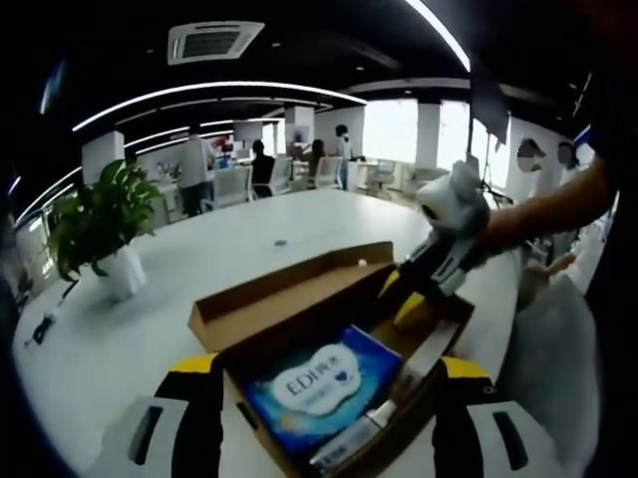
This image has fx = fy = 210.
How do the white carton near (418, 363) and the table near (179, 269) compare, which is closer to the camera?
The white carton.

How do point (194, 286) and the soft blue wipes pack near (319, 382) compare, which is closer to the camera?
The soft blue wipes pack near (319, 382).

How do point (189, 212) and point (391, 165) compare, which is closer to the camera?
Point (189, 212).

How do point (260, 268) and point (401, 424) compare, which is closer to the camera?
Point (401, 424).

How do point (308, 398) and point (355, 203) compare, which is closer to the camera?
Point (308, 398).

